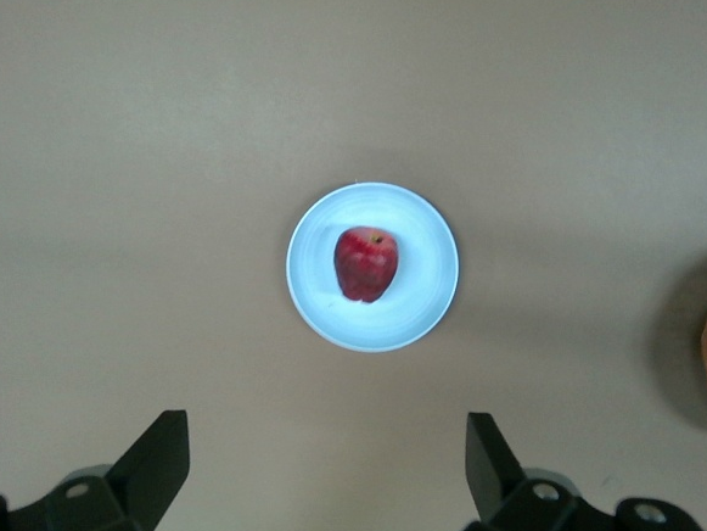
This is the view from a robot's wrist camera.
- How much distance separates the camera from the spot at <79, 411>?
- about 63.9 centimetres
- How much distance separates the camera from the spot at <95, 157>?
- about 57.3 centimetres
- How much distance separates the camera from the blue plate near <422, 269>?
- about 56.4 centimetres
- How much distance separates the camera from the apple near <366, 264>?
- about 48.9 centimetres
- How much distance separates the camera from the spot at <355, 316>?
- about 58.2 centimetres
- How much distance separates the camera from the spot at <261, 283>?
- about 58.9 centimetres
